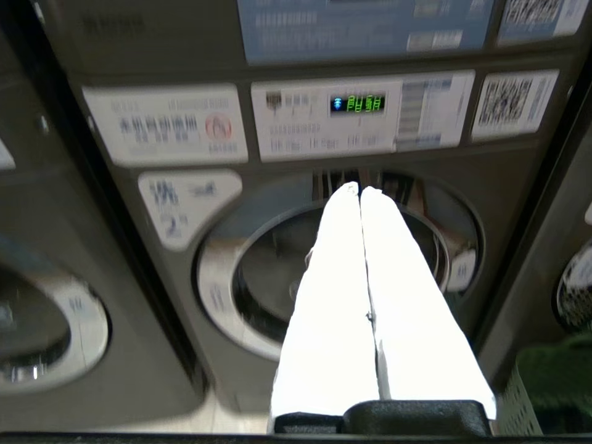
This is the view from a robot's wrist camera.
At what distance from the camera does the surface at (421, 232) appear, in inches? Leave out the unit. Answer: 27.1
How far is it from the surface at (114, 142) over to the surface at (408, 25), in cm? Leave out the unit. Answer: 39.5
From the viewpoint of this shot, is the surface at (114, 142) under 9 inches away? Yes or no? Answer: no
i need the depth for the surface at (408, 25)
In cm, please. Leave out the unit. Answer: 44.7
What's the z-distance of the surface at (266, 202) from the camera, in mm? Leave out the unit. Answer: 629
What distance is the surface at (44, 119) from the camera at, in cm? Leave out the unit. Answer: 55.7
